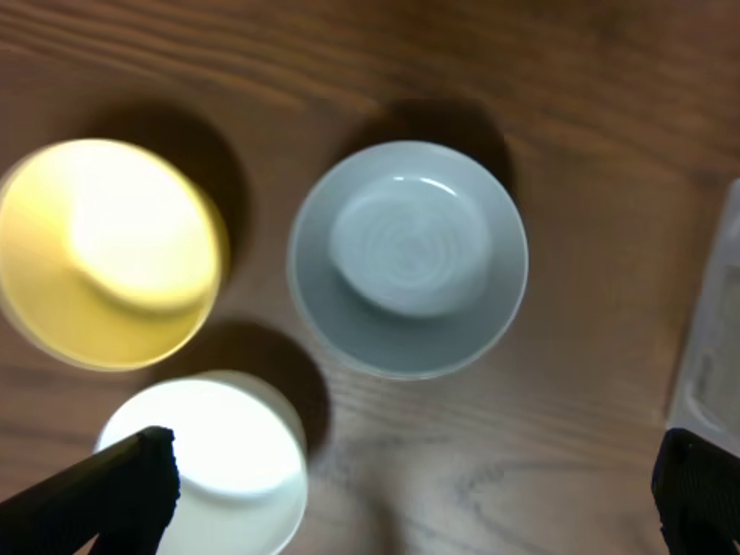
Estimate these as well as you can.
(1) What distance separates the surface at (648, 403) from the surface at (19, 267)?
Solution: 14.6 inches
(2) What distance separates the surface at (114, 304) from the surface at (284, 293)?
Solution: 4.1 inches
(3) What distance separates the surface at (284, 523) from the surface at (662, 298)?
Solution: 10.4 inches
(4) If I'm looking through this camera, how far away is the surface at (284, 523)?
Solution: 12.1 inches from the camera.
(5) how about the surface at (284, 293), is it farther than 21 inches from the camera
Solution: no
(6) Say the depth of the surface at (19, 267).
Solution: It's about 11.1 inches away.
